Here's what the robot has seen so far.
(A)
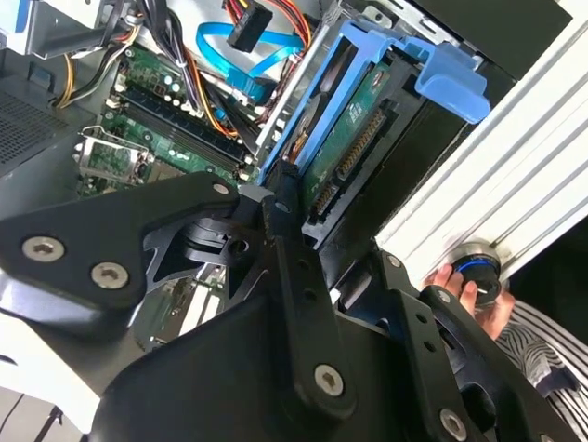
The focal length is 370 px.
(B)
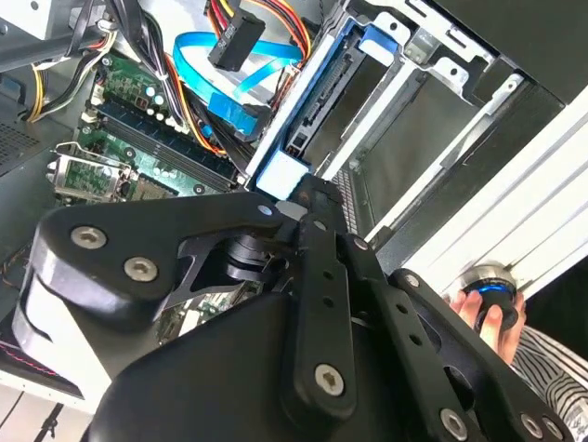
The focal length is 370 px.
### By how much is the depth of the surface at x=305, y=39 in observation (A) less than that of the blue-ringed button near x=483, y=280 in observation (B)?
6.0 in

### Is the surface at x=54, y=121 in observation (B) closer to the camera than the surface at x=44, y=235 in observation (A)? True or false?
false

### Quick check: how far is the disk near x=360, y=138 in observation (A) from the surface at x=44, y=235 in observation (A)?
roughly 3.5 in

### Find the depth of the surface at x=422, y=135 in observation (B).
roughly 10.3 in

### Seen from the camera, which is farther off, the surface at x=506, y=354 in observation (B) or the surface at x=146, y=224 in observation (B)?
the surface at x=506, y=354 in observation (B)

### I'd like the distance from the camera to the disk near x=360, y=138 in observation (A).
roughly 4.6 in

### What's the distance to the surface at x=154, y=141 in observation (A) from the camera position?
roughly 15.7 in

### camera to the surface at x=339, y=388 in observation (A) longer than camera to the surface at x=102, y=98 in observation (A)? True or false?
false

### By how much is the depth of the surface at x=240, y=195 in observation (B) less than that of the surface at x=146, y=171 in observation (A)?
12.0 in

